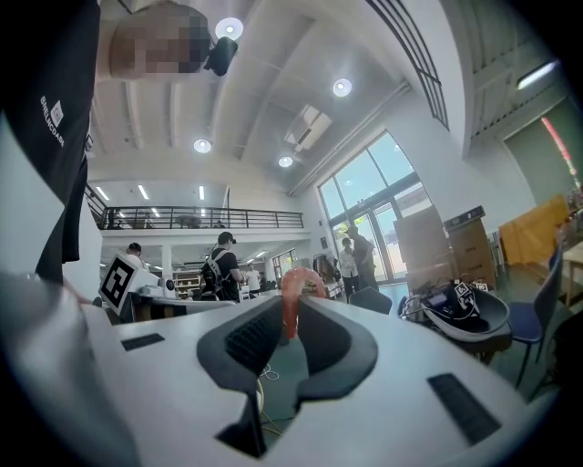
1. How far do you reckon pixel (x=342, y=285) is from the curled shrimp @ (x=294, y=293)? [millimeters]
About 4418 mm.
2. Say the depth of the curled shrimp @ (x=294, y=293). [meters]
About 0.109 m.
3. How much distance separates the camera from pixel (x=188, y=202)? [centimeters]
About 497.4 cm.
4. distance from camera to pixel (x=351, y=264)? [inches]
About 101.3 in.
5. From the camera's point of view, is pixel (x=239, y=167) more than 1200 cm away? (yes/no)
No.
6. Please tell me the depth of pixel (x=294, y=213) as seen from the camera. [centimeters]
About 596.6 cm.
